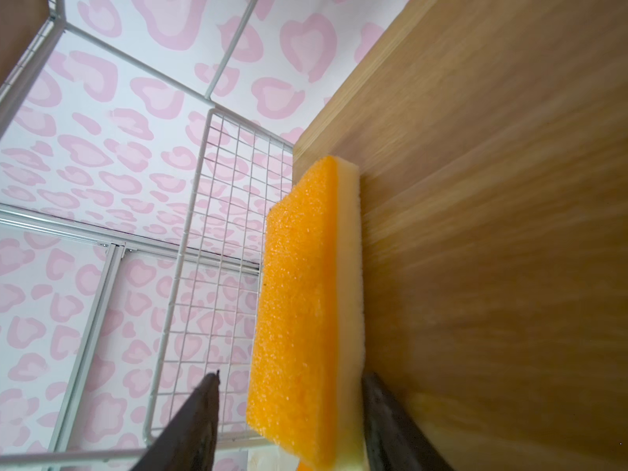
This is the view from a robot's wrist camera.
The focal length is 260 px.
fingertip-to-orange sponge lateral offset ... 0.5 cm to the right
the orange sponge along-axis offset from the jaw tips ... 3.4 cm
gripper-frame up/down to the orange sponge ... 0.6 cm up
